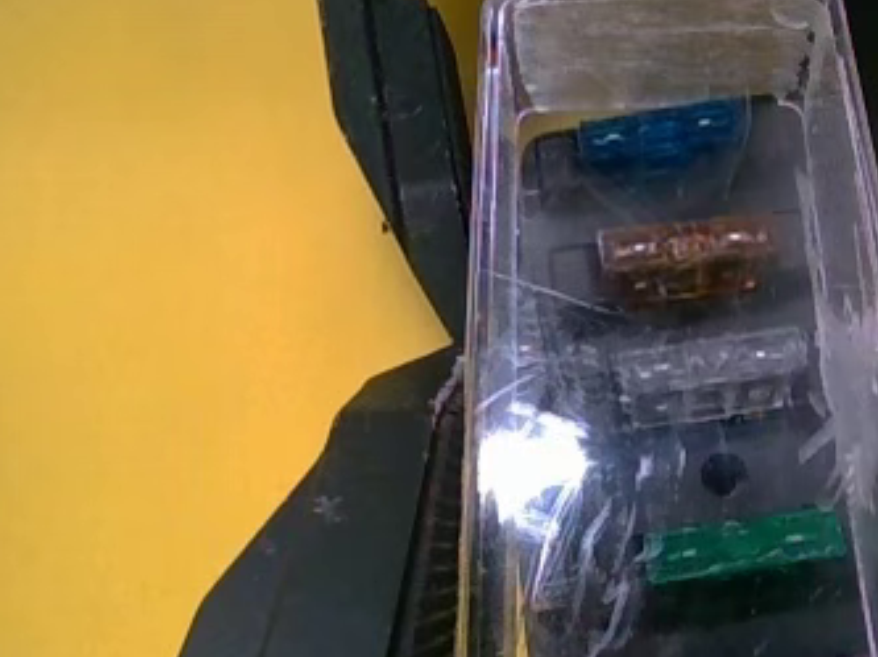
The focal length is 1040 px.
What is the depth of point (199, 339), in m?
0.143
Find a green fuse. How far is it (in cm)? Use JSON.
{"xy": [721, 550], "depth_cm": 8.8}
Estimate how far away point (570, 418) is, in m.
0.095
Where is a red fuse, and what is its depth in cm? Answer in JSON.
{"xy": [707, 257], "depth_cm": 10.4}
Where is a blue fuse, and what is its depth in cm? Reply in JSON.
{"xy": [663, 138], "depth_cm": 11.0}
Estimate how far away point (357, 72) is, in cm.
12.9
